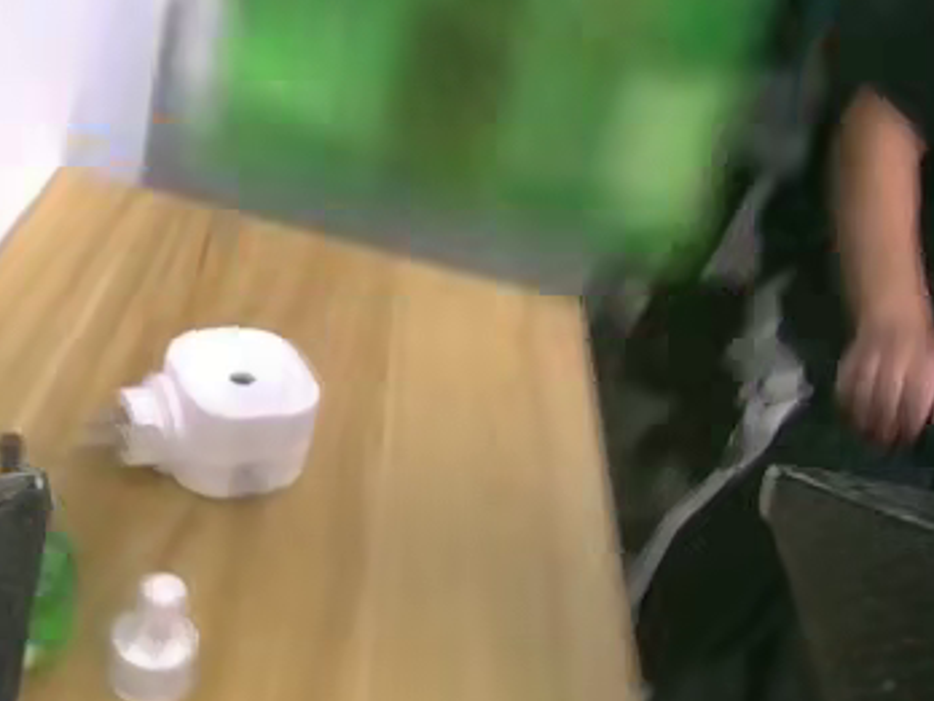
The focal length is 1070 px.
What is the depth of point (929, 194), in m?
0.867
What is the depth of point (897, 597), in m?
0.081
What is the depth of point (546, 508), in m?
0.442
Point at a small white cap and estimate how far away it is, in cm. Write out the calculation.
Pixel: (154, 640)
Edge pixels: (111, 640), (197, 640)
Span in the image = 197 − 111 = 86 px
Physical span ≈ 2.6 cm
Depth = focal length × physical span ÷ span in the image = 1070 × 2.6 ÷ 86 = 32.3 cm
